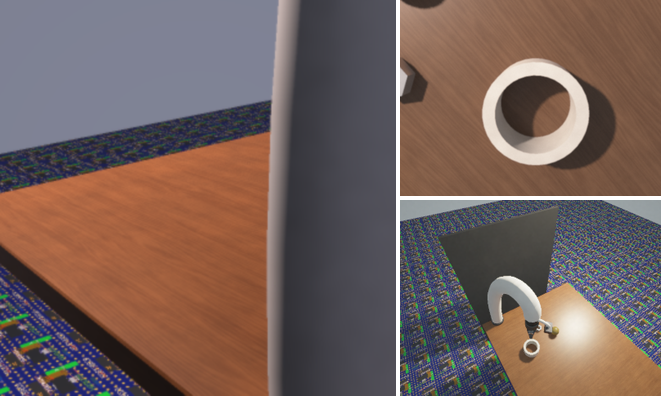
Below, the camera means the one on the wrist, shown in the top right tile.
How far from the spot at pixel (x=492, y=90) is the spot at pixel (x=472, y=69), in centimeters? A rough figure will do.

roughly 6 cm

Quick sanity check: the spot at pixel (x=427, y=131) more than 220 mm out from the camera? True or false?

true

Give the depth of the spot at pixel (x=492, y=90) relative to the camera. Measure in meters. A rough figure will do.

It's roughly 0.26 m from the lens.

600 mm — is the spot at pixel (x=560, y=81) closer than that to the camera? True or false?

true

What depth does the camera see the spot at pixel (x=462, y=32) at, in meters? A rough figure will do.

0.30 m, roughly.

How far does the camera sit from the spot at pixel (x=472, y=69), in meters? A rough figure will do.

I'd estimate 0.31 m.

